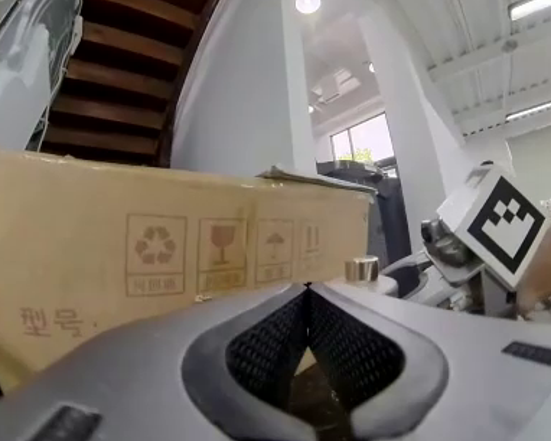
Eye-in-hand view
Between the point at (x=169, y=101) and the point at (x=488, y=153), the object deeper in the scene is the point at (x=488, y=153).
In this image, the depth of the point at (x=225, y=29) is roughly 1144 millimeters.
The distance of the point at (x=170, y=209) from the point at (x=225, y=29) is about 1634 millimeters.
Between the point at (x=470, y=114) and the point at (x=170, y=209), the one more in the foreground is the point at (x=170, y=209).
